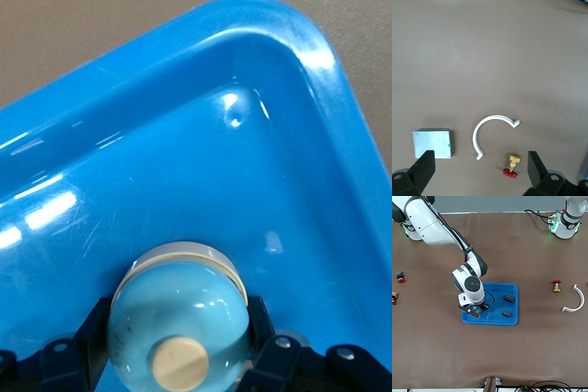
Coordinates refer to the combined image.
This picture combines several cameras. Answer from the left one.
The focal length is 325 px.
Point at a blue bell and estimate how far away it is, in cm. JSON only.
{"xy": [179, 327], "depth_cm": 11.4}
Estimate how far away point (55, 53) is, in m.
0.143
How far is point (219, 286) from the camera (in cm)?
12.4
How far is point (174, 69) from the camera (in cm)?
11.3
